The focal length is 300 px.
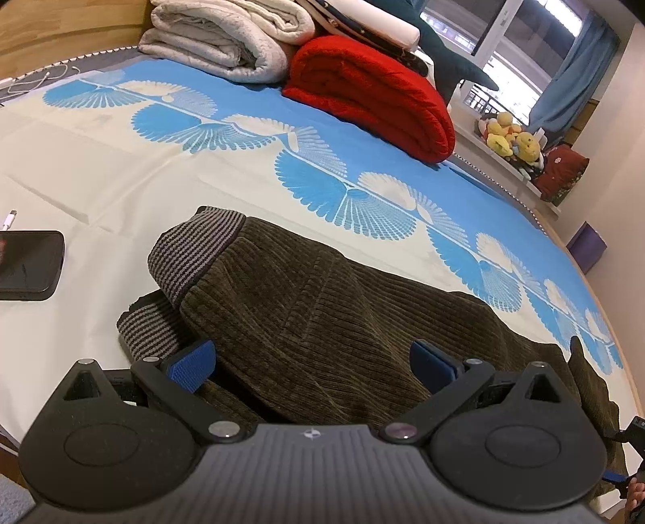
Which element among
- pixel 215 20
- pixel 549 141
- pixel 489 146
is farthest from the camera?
pixel 549 141

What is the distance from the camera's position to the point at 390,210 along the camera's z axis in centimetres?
52.3

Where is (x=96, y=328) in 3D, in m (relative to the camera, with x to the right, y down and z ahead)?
(-0.166, 0.045, 0.181)

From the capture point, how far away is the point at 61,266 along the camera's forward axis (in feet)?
0.632

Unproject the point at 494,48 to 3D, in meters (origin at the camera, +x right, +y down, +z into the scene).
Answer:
(1.352, -1.652, 1.476)

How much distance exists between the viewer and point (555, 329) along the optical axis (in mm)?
518

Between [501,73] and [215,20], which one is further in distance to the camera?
[501,73]

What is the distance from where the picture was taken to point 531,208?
1.359 meters

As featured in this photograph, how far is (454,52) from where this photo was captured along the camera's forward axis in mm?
777

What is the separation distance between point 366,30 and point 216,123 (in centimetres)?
64.3

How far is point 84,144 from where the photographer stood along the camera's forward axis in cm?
31.3

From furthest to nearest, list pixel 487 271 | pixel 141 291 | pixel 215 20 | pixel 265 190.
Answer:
pixel 215 20 > pixel 487 271 > pixel 265 190 > pixel 141 291

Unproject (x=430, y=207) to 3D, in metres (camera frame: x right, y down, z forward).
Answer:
(0.260, -0.137, 0.627)

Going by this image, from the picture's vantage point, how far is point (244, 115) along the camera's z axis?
57.0cm

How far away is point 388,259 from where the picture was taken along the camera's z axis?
40.7 cm

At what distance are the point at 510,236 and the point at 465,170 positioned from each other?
0.471 meters

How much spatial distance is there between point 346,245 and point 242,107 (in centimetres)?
46.2

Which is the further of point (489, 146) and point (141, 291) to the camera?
point (489, 146)

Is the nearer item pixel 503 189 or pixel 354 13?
pixel 354 13

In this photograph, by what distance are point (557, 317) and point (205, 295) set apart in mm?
799

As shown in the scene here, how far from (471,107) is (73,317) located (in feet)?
8.123

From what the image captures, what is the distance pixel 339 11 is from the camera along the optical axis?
27.18 inches

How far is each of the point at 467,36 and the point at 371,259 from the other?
2313mm
